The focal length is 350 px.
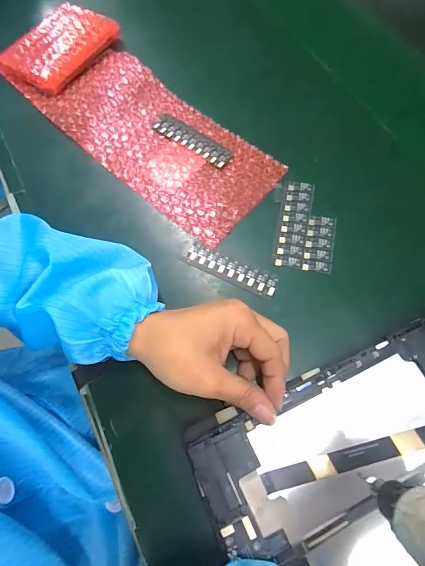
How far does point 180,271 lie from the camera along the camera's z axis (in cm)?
32.9

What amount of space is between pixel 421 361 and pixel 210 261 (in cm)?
19.0

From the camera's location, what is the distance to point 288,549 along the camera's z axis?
0.227m

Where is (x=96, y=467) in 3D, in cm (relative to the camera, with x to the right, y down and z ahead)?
(-10.3, 16.5, 31.1)

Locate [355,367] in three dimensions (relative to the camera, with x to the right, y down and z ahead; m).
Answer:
(0.109, 0.064, 0.264)

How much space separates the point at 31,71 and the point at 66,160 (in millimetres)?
122

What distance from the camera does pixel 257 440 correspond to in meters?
0.255

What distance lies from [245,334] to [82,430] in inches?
7.96

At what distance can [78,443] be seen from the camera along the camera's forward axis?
315mm

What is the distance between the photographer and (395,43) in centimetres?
92.2

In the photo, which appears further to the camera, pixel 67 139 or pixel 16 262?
pixel 67 139

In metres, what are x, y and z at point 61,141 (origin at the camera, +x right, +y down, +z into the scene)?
(-0.169, -0.159, 0.392)

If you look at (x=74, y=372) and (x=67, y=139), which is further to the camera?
(x=67, y=139)

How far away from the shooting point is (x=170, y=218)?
0.351m

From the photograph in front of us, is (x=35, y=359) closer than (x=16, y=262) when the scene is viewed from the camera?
No

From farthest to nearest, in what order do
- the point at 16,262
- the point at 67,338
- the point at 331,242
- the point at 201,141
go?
the point at 201,141
the point at 331,242
the point at 16,262
the point at 67,338

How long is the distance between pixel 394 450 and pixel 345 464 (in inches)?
1.41

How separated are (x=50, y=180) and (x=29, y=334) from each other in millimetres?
184

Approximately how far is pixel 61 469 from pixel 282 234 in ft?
0.953

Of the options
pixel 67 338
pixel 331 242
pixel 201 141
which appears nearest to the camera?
pixel 67 338

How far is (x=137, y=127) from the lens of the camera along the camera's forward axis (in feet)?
1.283

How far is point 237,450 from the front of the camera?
250mm

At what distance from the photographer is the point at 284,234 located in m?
0.334
